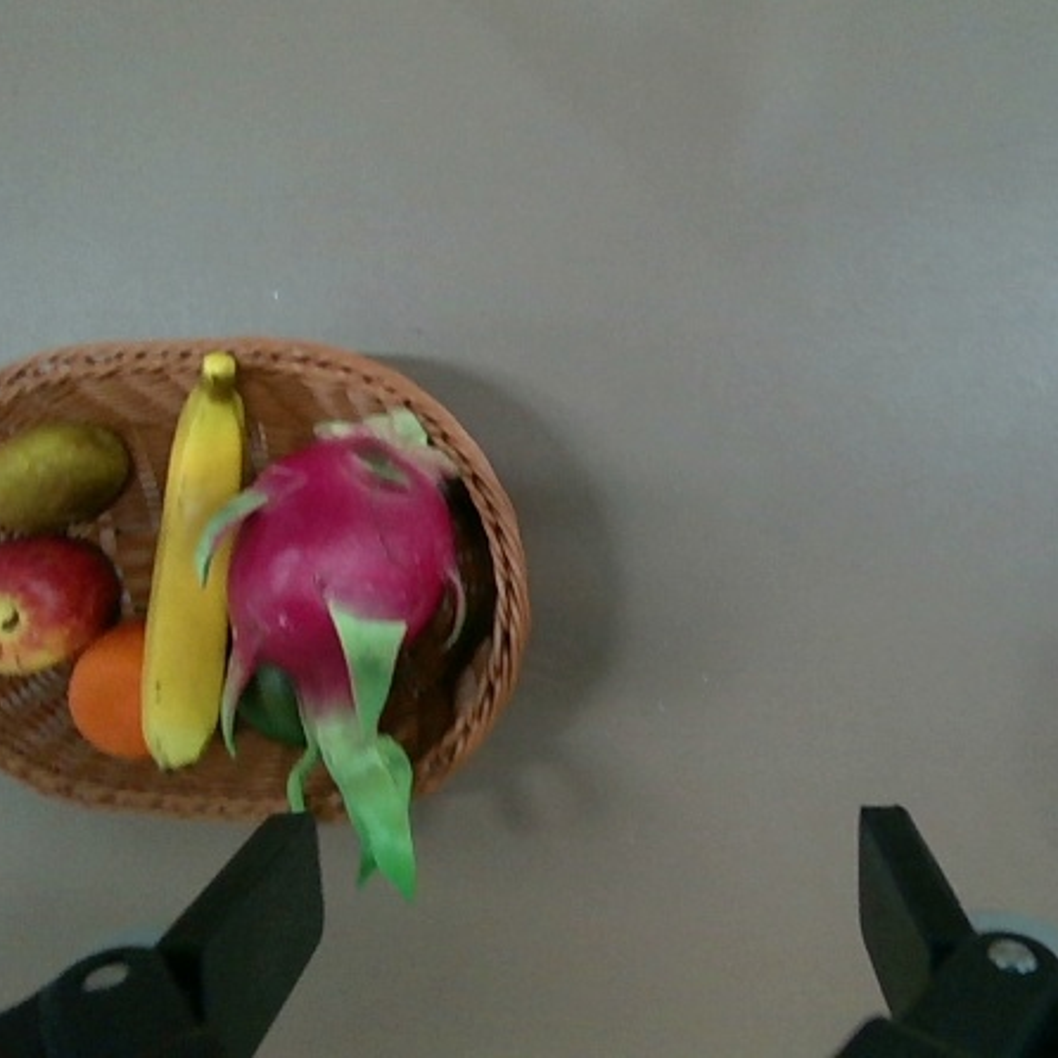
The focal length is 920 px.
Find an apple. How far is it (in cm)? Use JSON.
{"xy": [36, 596], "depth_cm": 46.6}
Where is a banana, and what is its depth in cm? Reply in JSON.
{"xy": [205, 475], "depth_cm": 45.3}
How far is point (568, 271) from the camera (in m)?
0.490
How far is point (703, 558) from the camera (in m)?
0.497
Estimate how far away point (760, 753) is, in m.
0.504
